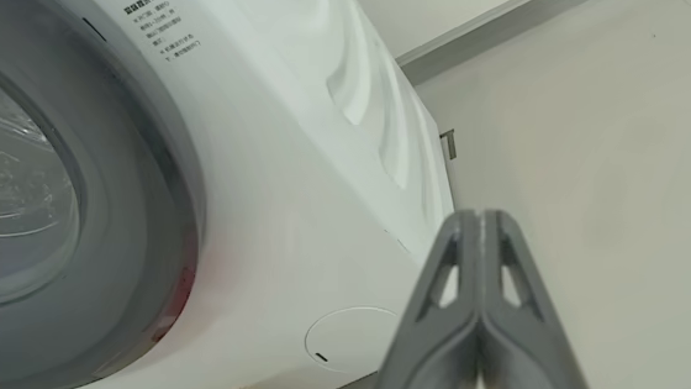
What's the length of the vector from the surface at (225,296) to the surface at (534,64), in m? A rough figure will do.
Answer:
That's roughly 0.71 metres.
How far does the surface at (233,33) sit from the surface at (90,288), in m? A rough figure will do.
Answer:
They're about 0.28 metres apart.
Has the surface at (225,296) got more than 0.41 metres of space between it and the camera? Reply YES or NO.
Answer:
YES.
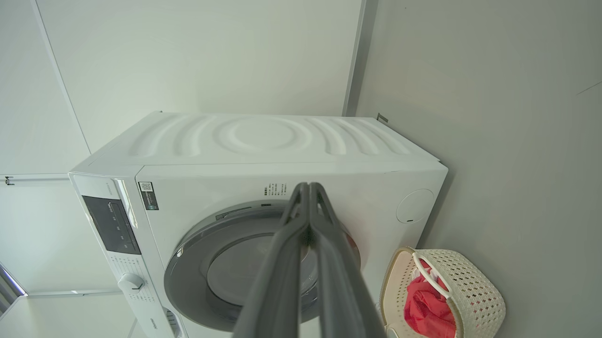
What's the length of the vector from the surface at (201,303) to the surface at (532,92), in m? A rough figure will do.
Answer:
That's roughly 0.89 metres.
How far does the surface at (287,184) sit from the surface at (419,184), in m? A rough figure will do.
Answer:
They're about 0.31 metres apart.
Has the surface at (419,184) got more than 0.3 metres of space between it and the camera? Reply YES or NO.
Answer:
YES.
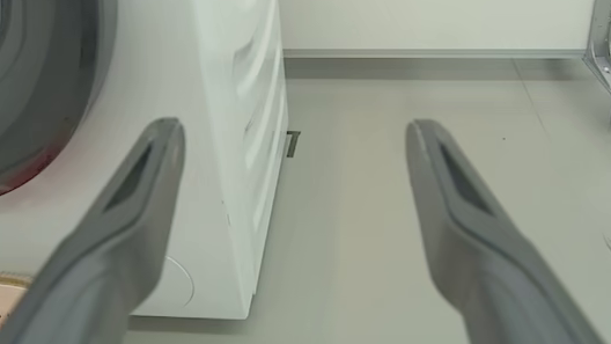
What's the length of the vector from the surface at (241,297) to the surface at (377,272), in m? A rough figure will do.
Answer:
That's roughly 0.21 metres.
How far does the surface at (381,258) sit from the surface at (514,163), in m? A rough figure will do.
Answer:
They're about 0.32 metres apart.
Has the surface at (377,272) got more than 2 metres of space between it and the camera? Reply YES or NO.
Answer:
NO.
